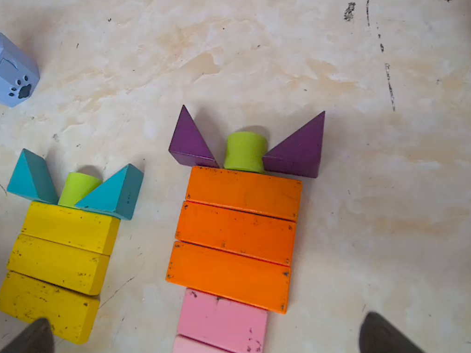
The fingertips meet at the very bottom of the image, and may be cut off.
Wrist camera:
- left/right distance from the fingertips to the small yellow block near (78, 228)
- 10.7 cm left
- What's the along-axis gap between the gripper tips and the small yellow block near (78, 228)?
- About 15.5 cm
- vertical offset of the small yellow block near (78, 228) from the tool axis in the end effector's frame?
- 8.2 cm down
